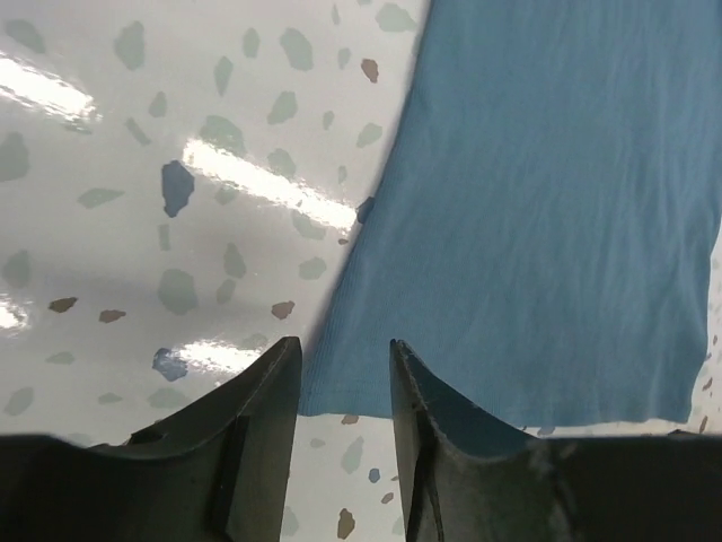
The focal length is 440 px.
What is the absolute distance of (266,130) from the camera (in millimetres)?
187

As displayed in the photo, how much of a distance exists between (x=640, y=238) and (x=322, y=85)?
0.280m

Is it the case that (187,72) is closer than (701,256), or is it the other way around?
(187,72)

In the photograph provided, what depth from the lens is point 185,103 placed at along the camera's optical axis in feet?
0.558

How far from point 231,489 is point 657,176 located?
379 mm

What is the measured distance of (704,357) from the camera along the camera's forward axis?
0.433 meters

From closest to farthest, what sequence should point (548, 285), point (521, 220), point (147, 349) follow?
1. point (147, 349)
2. point (521, 220)
3. point (548, 285)

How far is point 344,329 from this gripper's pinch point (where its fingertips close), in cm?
7.6

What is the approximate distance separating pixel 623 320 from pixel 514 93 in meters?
0.209

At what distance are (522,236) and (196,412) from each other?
0.237 m

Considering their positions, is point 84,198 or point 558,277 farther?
point 558,277

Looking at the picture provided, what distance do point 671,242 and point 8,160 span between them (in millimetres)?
434

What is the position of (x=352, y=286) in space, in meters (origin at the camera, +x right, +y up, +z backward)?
(-0.008, -0.006, -0.221)

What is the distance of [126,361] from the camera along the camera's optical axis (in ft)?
0.578

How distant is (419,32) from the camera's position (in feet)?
0.704

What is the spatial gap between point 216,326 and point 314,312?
0.151 feet

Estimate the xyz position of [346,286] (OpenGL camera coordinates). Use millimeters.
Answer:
(-11, -6, -220)

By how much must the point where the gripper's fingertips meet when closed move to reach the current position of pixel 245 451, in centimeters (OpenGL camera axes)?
(-1.4, -0.7, 7.1)

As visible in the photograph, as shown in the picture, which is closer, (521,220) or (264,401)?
(264,401)

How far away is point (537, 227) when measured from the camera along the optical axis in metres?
0.280

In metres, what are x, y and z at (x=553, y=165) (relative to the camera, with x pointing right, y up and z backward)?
(0.117, 0.069, -0.277)

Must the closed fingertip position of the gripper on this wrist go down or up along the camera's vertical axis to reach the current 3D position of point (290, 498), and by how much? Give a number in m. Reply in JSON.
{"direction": "down", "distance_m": 0.091}

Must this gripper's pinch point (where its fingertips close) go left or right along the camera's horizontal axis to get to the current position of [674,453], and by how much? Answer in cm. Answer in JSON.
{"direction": "right", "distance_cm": 3.1}

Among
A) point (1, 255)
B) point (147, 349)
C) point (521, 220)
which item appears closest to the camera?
point (1, 255)

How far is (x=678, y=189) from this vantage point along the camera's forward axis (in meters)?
0.355

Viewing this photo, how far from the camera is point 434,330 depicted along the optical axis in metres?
0.254

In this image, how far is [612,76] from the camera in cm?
29.0
